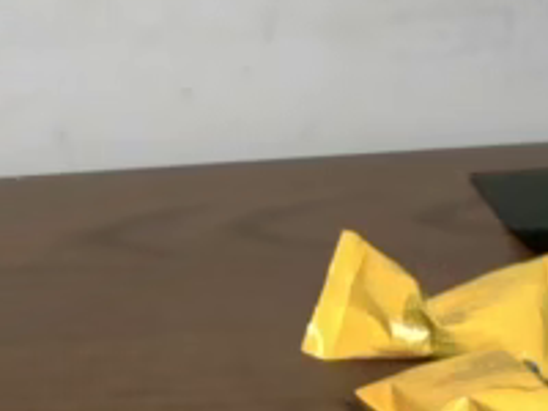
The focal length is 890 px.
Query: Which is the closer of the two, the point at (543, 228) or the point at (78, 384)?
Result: The point at (543, 228) and the point at (78, 384) differ in depth, and the closer of them is the point at (78, 384).
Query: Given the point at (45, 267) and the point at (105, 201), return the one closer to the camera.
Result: From the camera's viewpoint, the closer of the point at (45, 267) and the point at (105, 201) is the point at (45, 267).
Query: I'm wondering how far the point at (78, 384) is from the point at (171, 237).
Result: The point at (78, 384) lies at a distance from the point at (171, 237) of about 0.15m.
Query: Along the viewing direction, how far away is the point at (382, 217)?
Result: Relative to the camera, the point at (382, 217) sits at a depth of 0.54m.
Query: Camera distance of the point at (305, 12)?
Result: The camera depth at the point at (305, 12) is 0.60m.
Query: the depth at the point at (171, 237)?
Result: The distance from the camera to the point at (171, 237) comes out to 0.52m.
